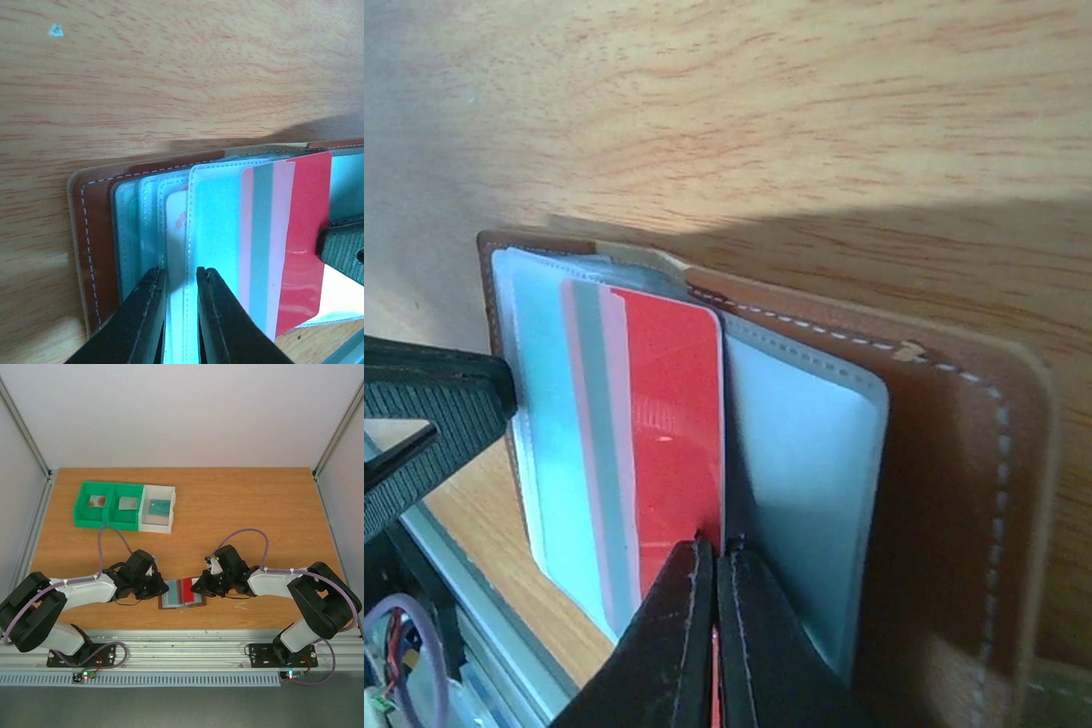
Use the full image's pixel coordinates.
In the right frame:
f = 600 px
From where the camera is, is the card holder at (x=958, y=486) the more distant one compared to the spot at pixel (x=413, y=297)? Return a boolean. false
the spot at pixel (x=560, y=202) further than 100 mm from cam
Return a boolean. true
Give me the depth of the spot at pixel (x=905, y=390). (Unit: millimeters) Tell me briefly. 74 mm.
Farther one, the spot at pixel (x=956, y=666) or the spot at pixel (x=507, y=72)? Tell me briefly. The spot at pixel (x=507, y=72), I'd say.
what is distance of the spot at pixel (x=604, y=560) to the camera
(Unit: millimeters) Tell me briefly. Estimated at 131 mm.
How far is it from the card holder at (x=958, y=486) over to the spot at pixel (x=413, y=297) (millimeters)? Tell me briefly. Approximately 231 mm.
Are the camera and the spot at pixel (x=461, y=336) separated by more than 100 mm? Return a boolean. true
